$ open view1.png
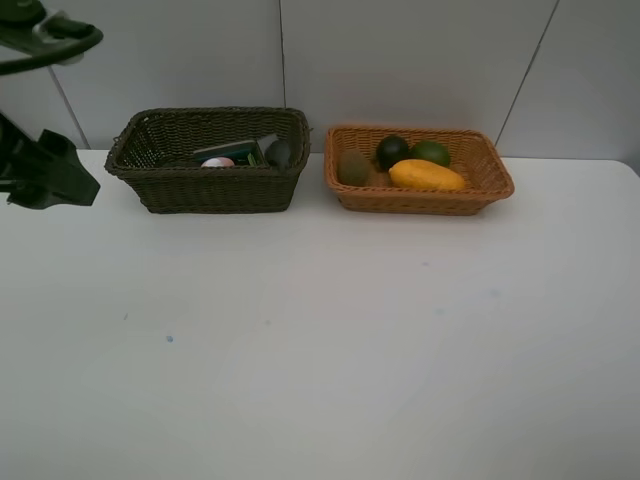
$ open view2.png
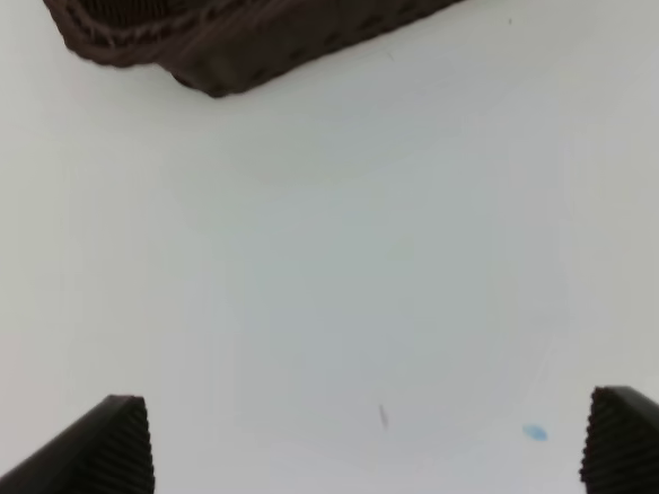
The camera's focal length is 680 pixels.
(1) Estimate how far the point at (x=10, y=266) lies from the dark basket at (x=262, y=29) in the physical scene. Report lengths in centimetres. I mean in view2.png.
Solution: 19.7 centimeters
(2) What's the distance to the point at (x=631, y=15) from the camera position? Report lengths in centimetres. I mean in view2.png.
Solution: 35.8 centimeters
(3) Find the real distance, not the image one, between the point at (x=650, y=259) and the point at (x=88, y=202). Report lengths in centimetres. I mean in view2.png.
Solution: 29.5 centimeters
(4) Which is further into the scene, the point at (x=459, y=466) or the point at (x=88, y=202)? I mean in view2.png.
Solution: The point at (x=88, y=202)
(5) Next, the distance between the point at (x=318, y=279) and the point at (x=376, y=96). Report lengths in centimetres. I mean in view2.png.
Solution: 10.5 centimeters
